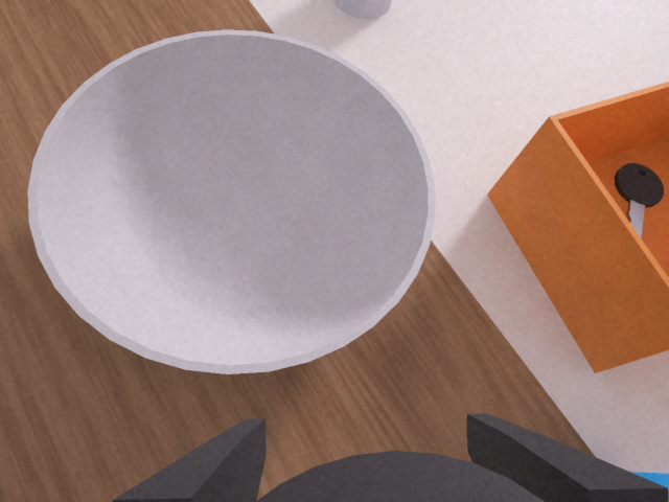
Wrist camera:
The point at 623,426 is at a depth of 22.8cm.
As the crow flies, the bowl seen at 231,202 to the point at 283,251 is 3.6cm.
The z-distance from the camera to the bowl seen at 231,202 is 24.2cm.
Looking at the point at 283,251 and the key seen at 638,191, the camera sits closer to the point at 283,251.
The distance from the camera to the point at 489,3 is 33.7cm.
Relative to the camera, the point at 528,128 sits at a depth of 29.5cm.
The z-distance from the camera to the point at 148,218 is 22.9cm.
